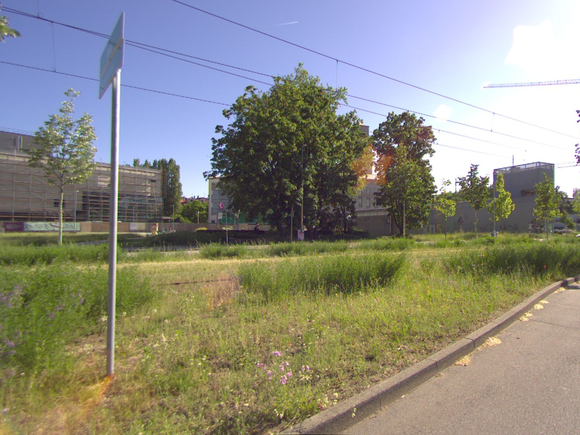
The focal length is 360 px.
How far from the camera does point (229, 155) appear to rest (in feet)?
98.2

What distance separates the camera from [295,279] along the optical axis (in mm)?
7769

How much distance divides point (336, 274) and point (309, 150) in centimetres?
3321

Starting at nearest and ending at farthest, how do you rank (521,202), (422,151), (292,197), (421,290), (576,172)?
(421,290)
(576,172)
(292,197)
(422,151)
(521,202)

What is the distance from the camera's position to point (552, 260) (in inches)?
422

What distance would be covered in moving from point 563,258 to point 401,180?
40.7ft

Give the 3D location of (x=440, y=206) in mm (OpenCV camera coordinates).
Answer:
(19994, -1467, 46213)

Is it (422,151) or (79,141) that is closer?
(79,141)

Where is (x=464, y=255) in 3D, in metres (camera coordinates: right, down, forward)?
(5.15, 1.08, 10.21)

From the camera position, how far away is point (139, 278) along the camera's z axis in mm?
5573

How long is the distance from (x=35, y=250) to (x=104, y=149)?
420 inches

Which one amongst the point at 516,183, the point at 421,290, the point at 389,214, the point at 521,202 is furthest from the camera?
the point at 516,183

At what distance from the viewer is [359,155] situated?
46.1m

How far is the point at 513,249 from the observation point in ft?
37.8

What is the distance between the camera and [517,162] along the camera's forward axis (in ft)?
219

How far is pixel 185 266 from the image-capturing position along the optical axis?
10.3m

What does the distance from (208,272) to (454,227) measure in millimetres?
54406

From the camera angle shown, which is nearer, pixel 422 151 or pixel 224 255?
pixel 224 255

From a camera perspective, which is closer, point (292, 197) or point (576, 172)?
point (576, 172)

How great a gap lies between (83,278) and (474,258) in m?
9.27

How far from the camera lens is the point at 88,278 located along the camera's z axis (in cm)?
511

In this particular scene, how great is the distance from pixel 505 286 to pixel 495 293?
49.5 inches

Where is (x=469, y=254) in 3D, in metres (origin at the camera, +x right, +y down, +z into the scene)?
(5.08, 1.00, 9.77)
